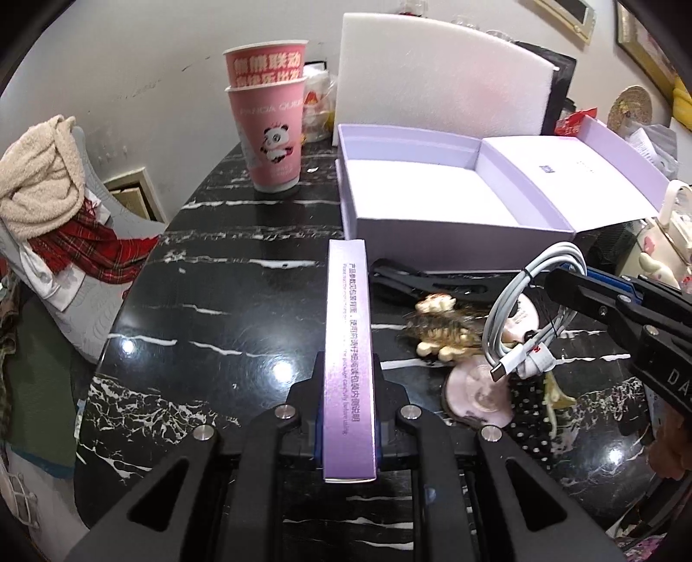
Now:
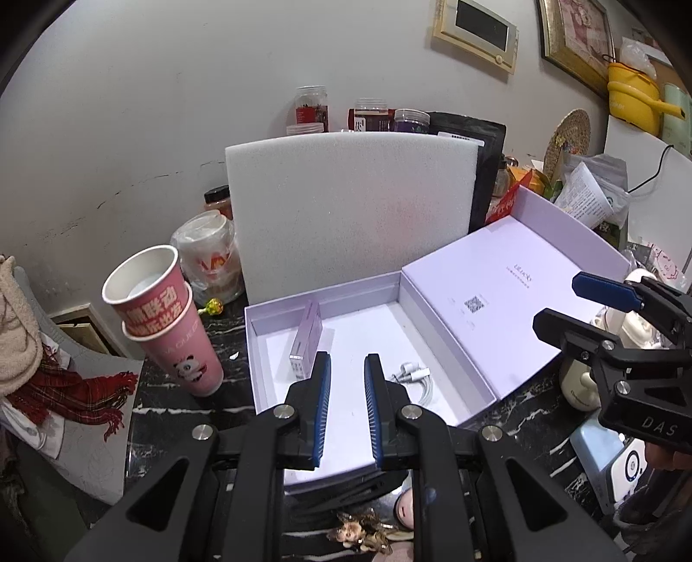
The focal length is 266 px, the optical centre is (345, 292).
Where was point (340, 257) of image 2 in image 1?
[430, 115]
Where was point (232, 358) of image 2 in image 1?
[311, 170]
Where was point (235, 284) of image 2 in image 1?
[320, 127]
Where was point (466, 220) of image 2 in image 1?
[540, 121]
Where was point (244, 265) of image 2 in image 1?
[337, 106]
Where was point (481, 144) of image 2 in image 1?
[556, 69]
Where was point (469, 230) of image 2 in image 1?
[541, 131]
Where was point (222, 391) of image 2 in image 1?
[295, 189]
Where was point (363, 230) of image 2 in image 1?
[454, 98]
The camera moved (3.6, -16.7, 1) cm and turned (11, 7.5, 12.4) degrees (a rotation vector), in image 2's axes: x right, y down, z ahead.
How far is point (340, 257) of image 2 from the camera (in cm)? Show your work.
Same point in image 1: (430, 115)
Lens distortion: too large to triangulate
Depth ≈ 36.7 cm
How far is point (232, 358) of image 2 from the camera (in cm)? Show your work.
Same point in image 1: (311, 170)
Lens distortion: too large to triangulate
Depth ≈ 32.7 cm
